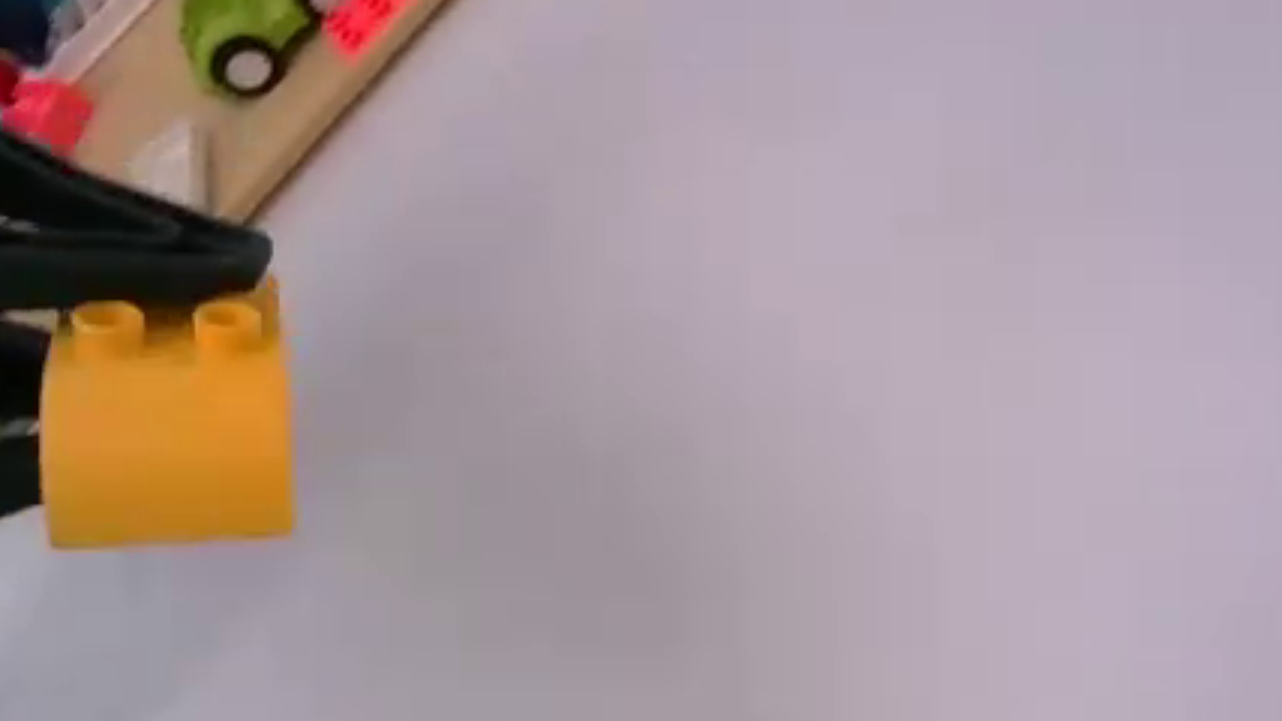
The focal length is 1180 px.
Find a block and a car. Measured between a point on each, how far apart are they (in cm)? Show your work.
Block: pixel (163, 404), depth ≈ 16.3 cm
Car: pixel (241, 22), depth ≈ 47.4 cm
Offset across the image ≈ 20.5 cm
Depth offset = 47.4 - 16.3 = 31.1 cm
Distance = √(offset across the image² + depth offset²) = √(20.5² + 31.1²) = 37.2 cm
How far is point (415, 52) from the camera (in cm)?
46.1
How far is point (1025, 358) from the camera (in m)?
0.303
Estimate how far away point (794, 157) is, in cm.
35.8
